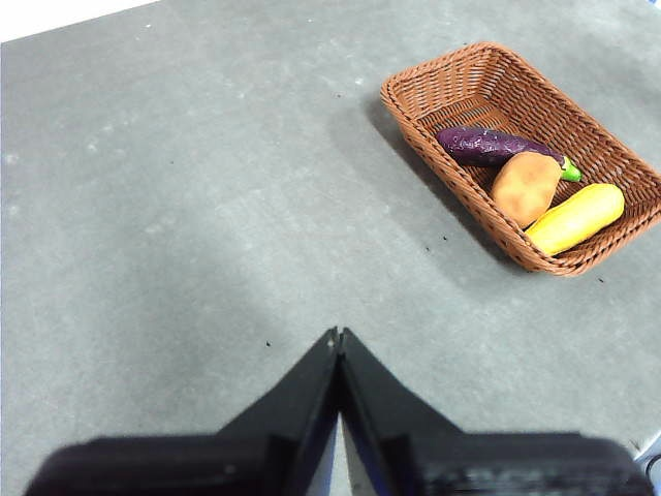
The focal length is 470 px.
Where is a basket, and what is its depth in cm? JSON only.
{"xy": [480, 85], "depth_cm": 62.5}
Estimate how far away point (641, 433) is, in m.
0.411
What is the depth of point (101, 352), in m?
0.405
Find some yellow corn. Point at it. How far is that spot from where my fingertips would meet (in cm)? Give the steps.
Where the fingertips would meet: pixel (337, 343), depth ≈ 13.3 cm
Yellow corn: pixel (595, 207), depth ≈ 47.2 cm
Ahead = object depth − fingertip depth = 47.2 − 13.3 = 33.9 cm
Right of the fingertips ≈ 25.7 cm
Down from the fingertips ≈ -6.9 cm
Total distance = √(ahead² + right² + down²) = √(33.9² + 25.7² + (-6.9)²) = 43.1 cm
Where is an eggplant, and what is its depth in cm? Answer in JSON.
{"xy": [469, 145], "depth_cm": 51.4}
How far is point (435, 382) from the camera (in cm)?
41.7
